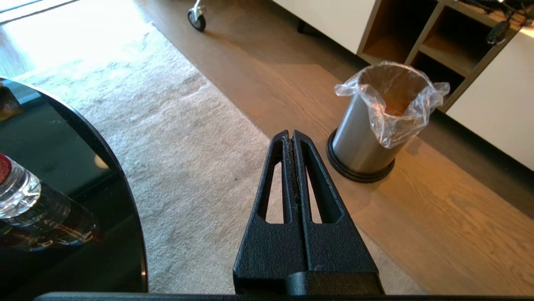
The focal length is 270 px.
Should the trash bin at (395, 94) go left or right if it is to be horizontally centred in this photo?
Options: left | right
Answer: left
Do you think the trash bin at (395, 94) is too wide for the gripper fingers if they open to 10 cm?
Options: No | Yes
Answer: Yes
In image coordinates, is the bottle located right or left of the trash bin at (395, 94)?
Options: left | right
Answer: left
To get to the bottle, which way along the depth axis does the trash bin at (395, 94) move, closer to the camera or farther from it?
Options: closer | farther
Answer: closer
